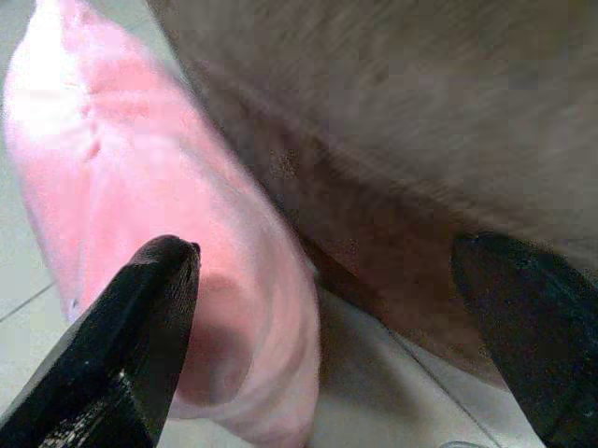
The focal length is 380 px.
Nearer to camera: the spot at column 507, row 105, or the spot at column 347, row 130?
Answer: The spot at column 507, row 105.
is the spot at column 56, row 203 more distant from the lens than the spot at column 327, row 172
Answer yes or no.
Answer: No.
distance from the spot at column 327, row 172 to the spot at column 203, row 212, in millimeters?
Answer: 74 mm.
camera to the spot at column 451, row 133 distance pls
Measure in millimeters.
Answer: 121 mm.
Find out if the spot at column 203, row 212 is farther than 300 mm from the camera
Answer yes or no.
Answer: No.
